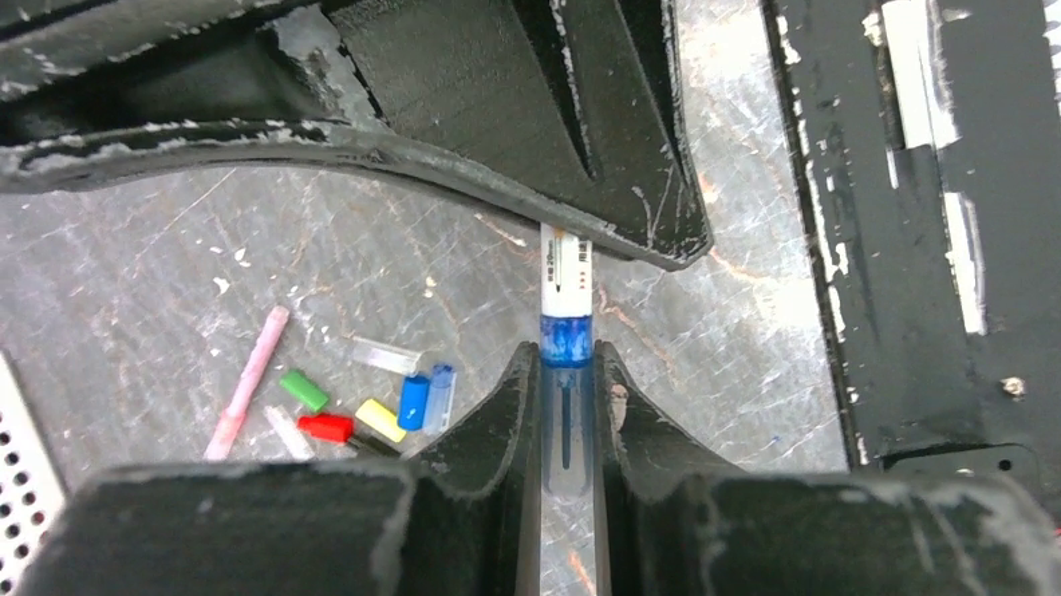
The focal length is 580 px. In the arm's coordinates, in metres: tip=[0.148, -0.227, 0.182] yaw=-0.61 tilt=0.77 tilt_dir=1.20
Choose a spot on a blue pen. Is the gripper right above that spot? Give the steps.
Blue pen: at (566, 251)
Where the gripper would land: (644, 270)
Gap right in the picture ~ 0.006 m (as if seen from straight overhead; perspective puts the point's pixel left of the landing spot)
Gap up in the picture ~ 0.028 m
Picture right, in the arm's axes = (cos(yaw), sin(yaw)) = (cos(-0.61), sin(-0.61)) = (0.820, -0.573)
Picture up, in the arm's axes = (-sin(yaw), cos(yaw)) = (0.573, 0.820)
Move = gap right * picture right + gap up * picture up = 0.006 * (0.820, -0.573) + 0.028 * (0.573, 0.820) = (0.021, 0.020) m
Goal = tip + move = (0.148, -0.227) + (0.021, 0.020) = (0.169, -0.207) m
Length of the move = sqrt(0.021**2 + 0.020**2) = 0.029 m
Lined up (within 0.02 m)? 0.029 >= 0.02, so no
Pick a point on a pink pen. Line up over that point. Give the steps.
Pink pen: at (231, 422)
Where the gripper would land: (644, 270)
Gap right in the picture ~ -0.265 m
Gap up in the picture ~ -0.103 m
Picture right, in the arm's axes = (cos(yaw), sin(yaw)) = (cos(-0.61), sin(-0.61)) = (0.820, -0.573)
Picture up, in the arm's axes = (-sin(yaw), cos(yaw)) = (0.573, 0.820)
Move = gap right * picture right + gap up * picture up = -0.265 * (0.820, -0.573) + (-0.103) * (0.573, 0.820) = (-0.276, 0.067) m
Goal = tip + move = (0.148, -0.227) + (-0.276, 0.067) = (-0.128, -0.160) m
Length of the move = sqrt((-0.276)**2 + 0.067**2) = 0.284 m
Lined up before the move (within 0.02 m)? 0.284 >= 0.02, so no
